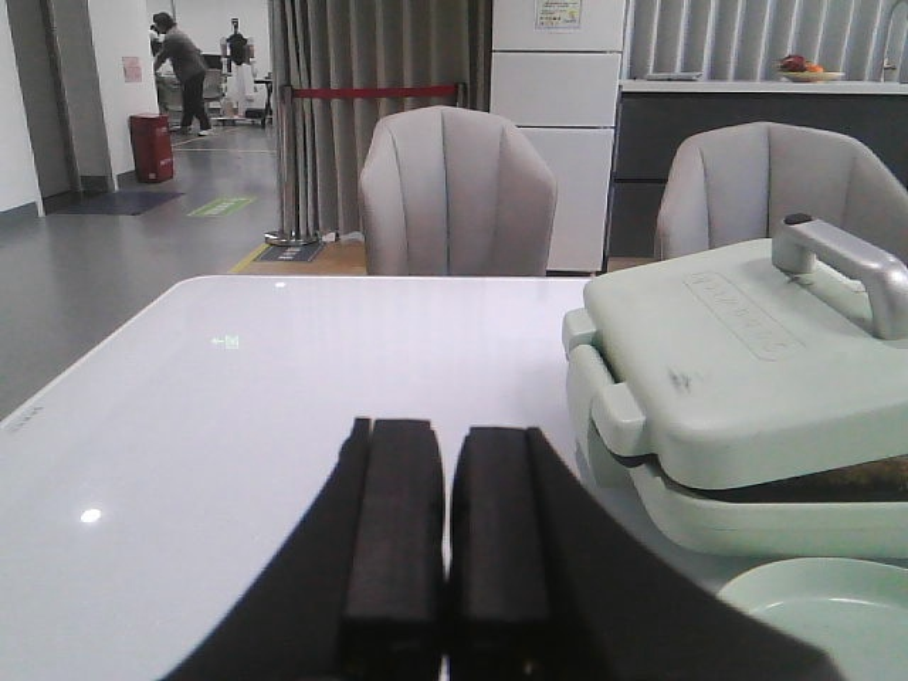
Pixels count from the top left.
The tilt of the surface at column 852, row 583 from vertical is 31 deg.
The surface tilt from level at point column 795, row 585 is 57 deg.
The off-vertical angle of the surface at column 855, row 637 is 83 deg.
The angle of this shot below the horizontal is 22 deg.
